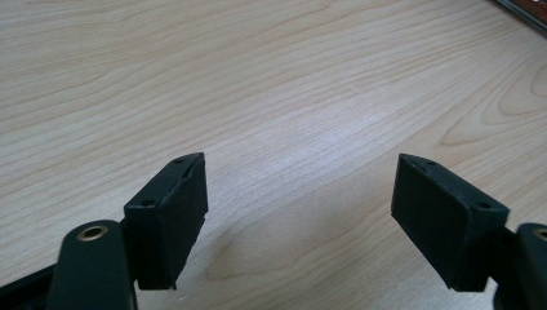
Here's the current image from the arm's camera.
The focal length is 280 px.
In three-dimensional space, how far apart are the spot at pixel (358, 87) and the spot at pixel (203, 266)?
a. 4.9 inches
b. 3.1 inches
a. 4.9 inches
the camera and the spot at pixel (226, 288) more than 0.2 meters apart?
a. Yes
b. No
b. No
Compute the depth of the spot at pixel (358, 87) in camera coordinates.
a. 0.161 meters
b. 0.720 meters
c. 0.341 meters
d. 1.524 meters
a. 0.161 meters
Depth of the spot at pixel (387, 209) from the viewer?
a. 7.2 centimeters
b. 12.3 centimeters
b. 12.3 centimeters
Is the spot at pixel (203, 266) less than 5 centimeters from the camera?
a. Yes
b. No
b. No
